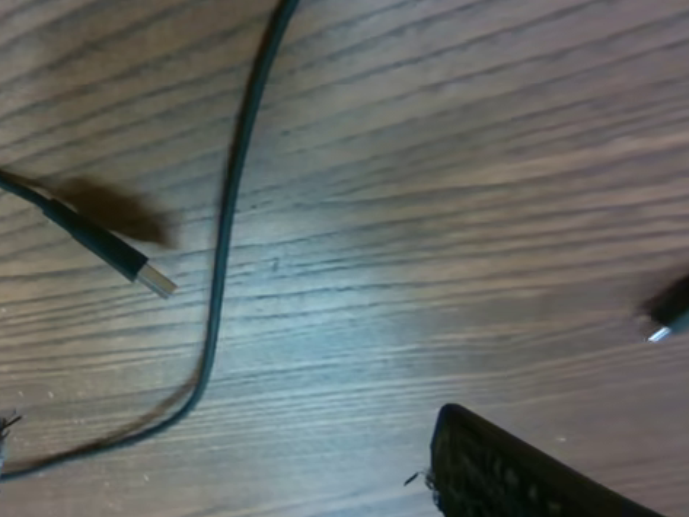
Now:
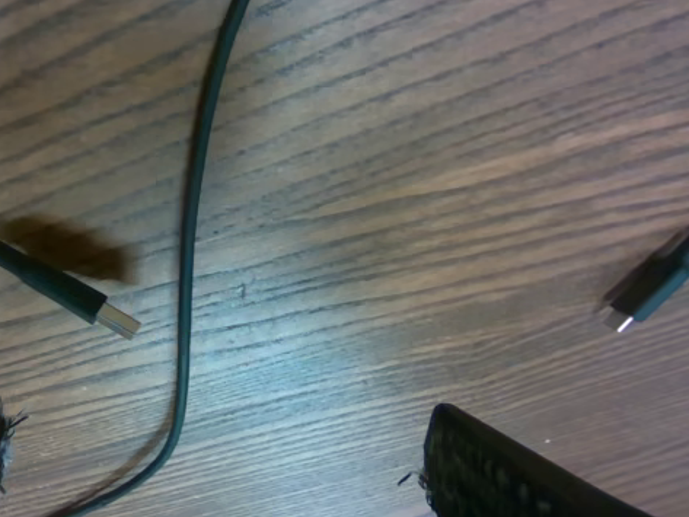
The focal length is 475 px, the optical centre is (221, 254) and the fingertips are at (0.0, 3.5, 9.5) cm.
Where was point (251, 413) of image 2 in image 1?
[272, 378]
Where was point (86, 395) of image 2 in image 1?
[122, 345]
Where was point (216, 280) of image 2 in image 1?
[250, 251]
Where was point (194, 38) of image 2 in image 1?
[249, 19]
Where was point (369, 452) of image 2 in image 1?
[382, 427]
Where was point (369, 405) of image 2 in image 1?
[386, 384]
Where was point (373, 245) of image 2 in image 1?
[407, 232]
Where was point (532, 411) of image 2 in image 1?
[549, 408]
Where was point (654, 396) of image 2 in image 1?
[681, 408]
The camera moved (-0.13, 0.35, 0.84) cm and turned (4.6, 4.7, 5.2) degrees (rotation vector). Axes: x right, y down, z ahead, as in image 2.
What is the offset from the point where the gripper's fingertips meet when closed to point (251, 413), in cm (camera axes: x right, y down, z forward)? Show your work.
Same point in image 1: (272, 378)
Lens distortion: small
With the camera's turn undone = (272, 378) rotated by (-4.6, -4.7, -5.2) degrees = (247, 415)
Parallax in x = 247 − 251 = -4 px, too small to triangulate
Depth by eye ≈ 18.7 cm
Right of the camera = (x − centre x) × depth / focal length = (251 − 221) × 18.7 / 475 = 1.2 cm
Down from the camera = (y − centre y) × depth / focal length = (413 − 254) × 18.7 / 475 = 6.3 cm
From the fingertips = (right, down, depth) − fingertips = (1.2, 6.3, 18.7) − (0.0, 3.5, 9.5) = (1.2, 2.8, 9.2) cm
Would closing now pinch that exact spot? no
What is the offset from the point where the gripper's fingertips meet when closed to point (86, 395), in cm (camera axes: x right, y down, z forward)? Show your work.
Same point in image 1: (122, 345)
Lens distortion: small
With the camera's turn undone = (122, 345) rotated by (-4.6, -4.7, -5.2) degrees = (89, 398)
Parallax in x = 89 − 86 = 3 px, too small to triangulate
Depth by eye ≈ 17.6 cm
Right of the camera = (x − centre x) × depth / focal length = (86 − 221) × 17.6 / 475 = -5.0 cm
Down from the camera = (y − centre y) × depth / focal length = (395 − 254) × 17.6 / 475 = 5.2 cm
From the fingertips = (right, down, depth) − fingertips = (-5.0, 5.2, 17.6) − (0.0, 3.5, 9.5) = (-5.0, 1.7, 8.1) cm
Would closing now pinch that exact spot? no
